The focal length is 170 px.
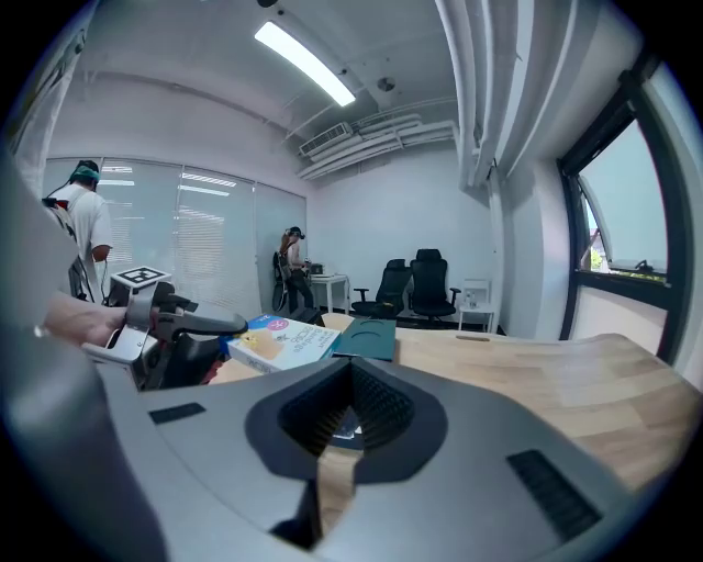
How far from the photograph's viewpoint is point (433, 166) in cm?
207.6

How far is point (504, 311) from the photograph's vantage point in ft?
5.447

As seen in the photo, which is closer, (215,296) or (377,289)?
(215,296)

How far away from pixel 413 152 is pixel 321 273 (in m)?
2.548

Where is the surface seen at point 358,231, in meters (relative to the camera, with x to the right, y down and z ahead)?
(0.091, -0.801, 2.810)

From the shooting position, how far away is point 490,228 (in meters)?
1.802

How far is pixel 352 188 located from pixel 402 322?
2473 mm

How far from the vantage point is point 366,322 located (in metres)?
0.540

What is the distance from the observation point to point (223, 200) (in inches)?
74.89

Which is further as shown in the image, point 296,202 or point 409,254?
point 296,202

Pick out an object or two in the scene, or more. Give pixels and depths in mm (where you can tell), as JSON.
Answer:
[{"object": "container", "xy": [368, 339], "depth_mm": 409}, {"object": "package", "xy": [285, 339], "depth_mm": 187}, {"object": "person", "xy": [81, 225]}]

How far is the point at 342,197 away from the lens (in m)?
2.915

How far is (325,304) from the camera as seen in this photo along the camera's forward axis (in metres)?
3.308

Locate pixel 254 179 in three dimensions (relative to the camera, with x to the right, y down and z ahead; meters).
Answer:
(-1.592, -1.575, 2.213)

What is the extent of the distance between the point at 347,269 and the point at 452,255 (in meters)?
1.728

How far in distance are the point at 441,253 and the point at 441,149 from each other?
160.2 cm

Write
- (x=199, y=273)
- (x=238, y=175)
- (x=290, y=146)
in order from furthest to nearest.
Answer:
(x=290, y=146), (x=238, y=175), (x=199, y=273)

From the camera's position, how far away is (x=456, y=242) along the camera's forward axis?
2.059 metres
